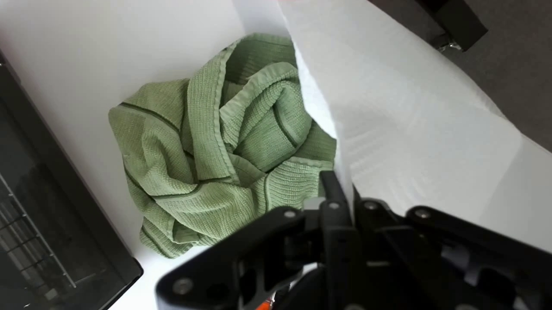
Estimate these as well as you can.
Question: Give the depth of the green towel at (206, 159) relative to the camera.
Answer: roughly 31.2 cm

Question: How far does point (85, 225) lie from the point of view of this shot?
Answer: roughly 36.6 cm

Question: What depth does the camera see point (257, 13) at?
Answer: roughly 31.6 cm

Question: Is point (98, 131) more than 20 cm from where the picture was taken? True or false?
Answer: true

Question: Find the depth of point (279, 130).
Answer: roughly 30.7 cm

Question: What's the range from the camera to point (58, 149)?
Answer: roughly 37.0 cm

